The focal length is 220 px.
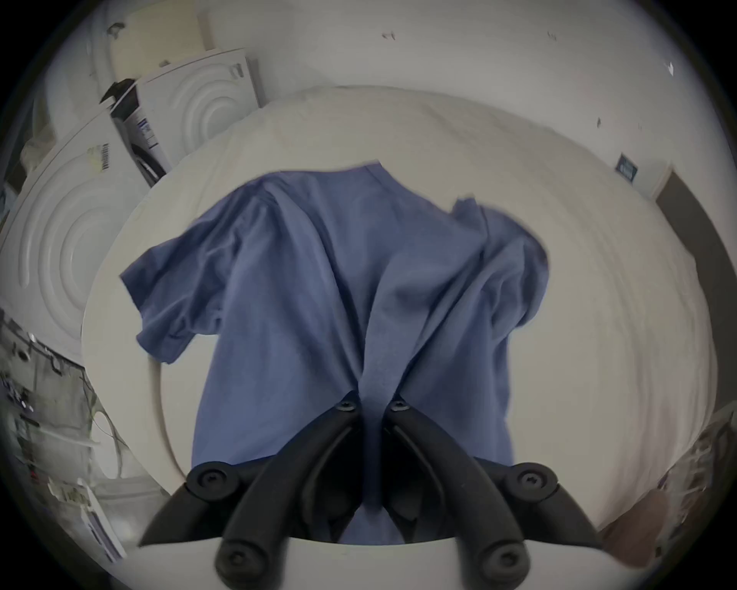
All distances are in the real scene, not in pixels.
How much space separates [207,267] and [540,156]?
56.0cm

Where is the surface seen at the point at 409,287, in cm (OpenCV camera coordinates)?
(2.7, -0.5, 14.5)

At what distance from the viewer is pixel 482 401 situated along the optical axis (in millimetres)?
113

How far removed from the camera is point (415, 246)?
6.38 inches

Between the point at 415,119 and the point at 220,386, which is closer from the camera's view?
the point at 220,386

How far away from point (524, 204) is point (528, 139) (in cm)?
34.1

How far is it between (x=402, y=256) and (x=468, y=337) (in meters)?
0.074

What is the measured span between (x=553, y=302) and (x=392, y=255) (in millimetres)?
152

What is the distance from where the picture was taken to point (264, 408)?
0.125 meters

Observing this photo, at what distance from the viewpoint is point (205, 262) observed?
0.550 feet

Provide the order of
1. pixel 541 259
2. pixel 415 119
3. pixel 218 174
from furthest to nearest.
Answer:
pixel 415 119 > pixel 218 174 > pixel 541 259

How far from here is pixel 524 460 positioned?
10.0cm

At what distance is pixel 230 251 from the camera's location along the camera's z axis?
0.576 ft

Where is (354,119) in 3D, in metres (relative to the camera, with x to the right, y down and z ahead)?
(-0.027, -0.340, 0.333)

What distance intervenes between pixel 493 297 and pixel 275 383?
16.6 cm

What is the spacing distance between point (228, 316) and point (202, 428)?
0.094 meters

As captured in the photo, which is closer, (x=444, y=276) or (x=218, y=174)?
(x=444, y=276)

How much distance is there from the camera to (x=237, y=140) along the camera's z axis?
35.5 cm

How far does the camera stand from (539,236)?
0.603 ft

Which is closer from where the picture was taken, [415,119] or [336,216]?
[336,216]

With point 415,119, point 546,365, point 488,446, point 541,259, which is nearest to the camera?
point 488,446

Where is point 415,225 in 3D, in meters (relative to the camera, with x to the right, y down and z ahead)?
(0.039, -0.059, 0.175)

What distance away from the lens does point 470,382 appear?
119mm
